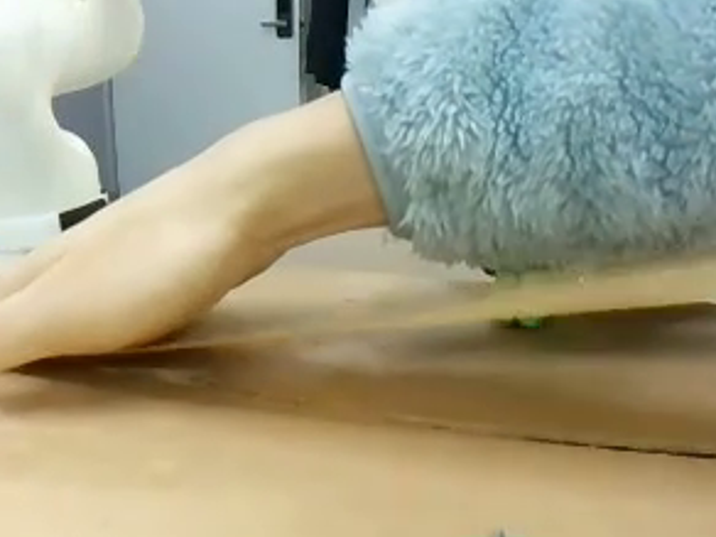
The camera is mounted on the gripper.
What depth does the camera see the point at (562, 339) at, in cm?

29.0 centimetres.

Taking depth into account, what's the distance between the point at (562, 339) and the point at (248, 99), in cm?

394.8 centimetres.

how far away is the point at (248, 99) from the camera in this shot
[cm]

410.4 centimetres.

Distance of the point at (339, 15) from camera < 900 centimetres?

Yes.

